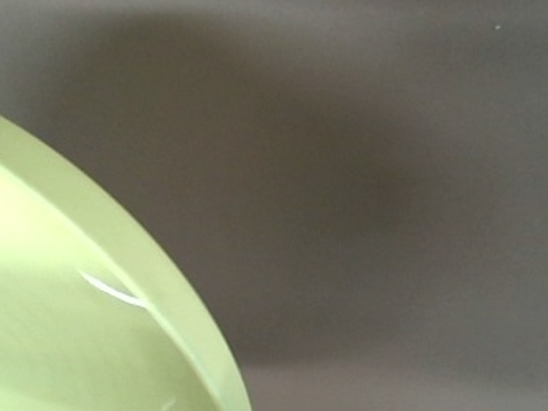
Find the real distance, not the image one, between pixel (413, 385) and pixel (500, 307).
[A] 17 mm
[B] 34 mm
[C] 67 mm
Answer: [C]
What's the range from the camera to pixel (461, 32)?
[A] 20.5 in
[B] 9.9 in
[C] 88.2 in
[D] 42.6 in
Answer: [B]
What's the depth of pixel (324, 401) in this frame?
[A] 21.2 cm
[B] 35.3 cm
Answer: [B]
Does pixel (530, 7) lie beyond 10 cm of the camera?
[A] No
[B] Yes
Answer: [B]
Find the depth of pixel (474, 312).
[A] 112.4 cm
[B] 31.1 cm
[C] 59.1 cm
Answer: [B]
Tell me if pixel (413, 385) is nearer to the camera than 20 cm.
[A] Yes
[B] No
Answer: [B]
